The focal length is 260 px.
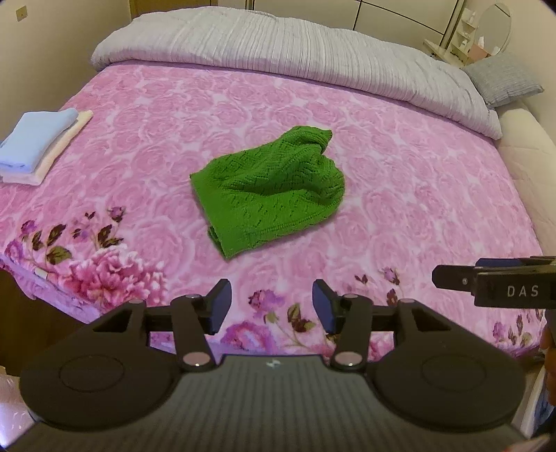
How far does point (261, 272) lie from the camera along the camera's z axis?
0.48 metres

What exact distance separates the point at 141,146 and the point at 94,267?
35.6 centimetres

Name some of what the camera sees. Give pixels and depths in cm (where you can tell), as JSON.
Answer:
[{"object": "pink rose-patterned bedspread", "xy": [417, 181], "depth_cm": 67.0}, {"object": "grey pillow", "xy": [503, 80]}, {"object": "round mirror", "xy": [493, 25]}]

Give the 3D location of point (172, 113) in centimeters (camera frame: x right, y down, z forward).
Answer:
(-31.0, -34.0, 71.0)

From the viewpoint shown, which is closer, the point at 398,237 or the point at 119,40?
the point at 398,237

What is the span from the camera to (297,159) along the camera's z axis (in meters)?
0.50

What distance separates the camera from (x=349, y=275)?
19.32 inches

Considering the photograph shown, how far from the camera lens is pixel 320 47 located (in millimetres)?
853

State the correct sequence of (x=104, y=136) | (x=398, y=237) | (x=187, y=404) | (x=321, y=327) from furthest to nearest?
(x=104, y=136)
(x=398, y=237)
(x=321, y=327)
(x=187, y=404)

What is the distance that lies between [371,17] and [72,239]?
2.34 metres

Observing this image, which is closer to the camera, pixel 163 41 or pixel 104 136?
pixel 104 136

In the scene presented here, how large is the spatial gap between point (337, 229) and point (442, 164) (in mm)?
524

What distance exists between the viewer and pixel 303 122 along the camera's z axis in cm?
74.0

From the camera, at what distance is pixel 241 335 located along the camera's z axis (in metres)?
0.41

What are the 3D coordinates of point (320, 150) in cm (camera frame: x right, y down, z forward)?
(10.2, -15.4, 53.3)

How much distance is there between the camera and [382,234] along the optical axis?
21.87 inches

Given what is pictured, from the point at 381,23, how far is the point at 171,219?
2.20 m

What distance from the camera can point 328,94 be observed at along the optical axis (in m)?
0.85
